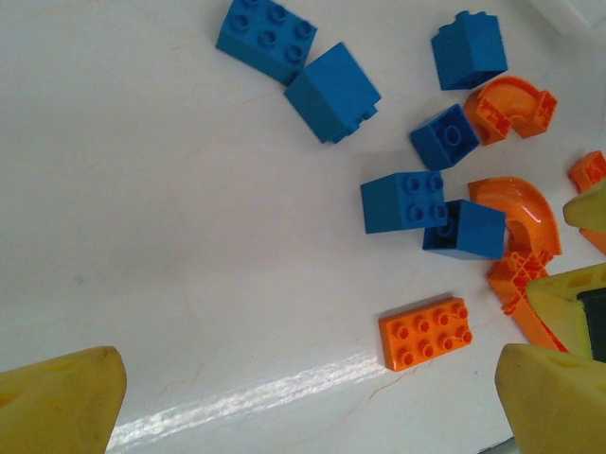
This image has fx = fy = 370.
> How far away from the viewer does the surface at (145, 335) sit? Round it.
18 centimeters.
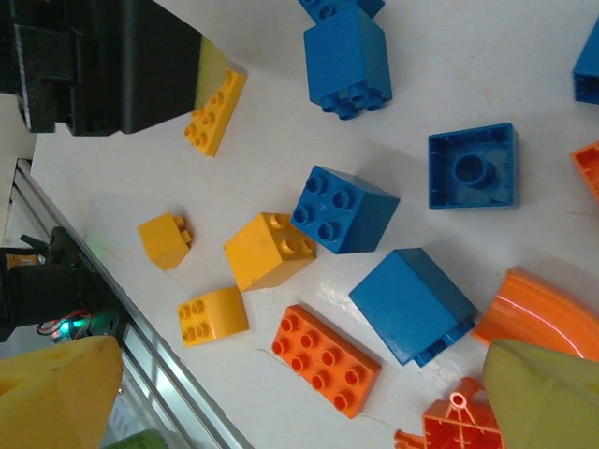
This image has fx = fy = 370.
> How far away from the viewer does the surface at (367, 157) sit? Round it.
20 centimeters.
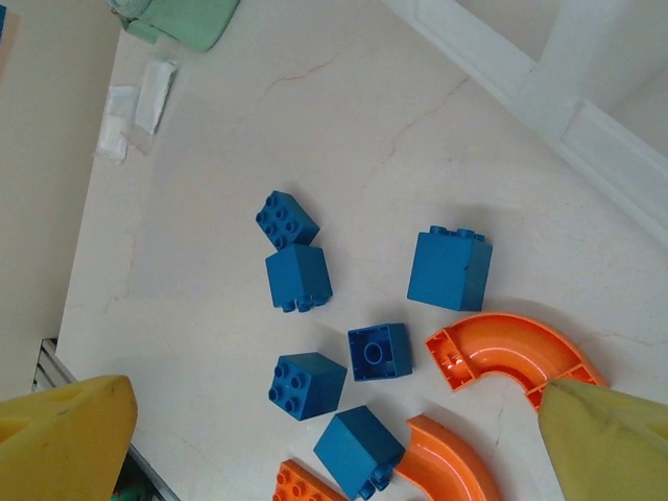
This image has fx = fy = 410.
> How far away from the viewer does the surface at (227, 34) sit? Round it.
44 centimeters.
